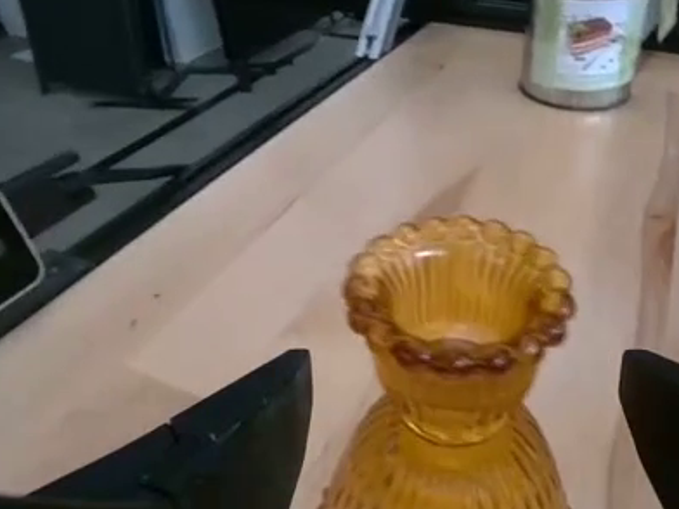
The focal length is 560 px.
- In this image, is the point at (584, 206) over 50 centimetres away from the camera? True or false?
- false
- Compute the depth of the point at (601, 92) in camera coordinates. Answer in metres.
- 0.342 metres
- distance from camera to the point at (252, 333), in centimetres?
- 21.8 centimetres
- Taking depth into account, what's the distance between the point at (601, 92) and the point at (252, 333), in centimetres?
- 27.1 centimetres
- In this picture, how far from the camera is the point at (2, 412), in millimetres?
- 199 millimetres
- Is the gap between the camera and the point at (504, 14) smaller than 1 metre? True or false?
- true
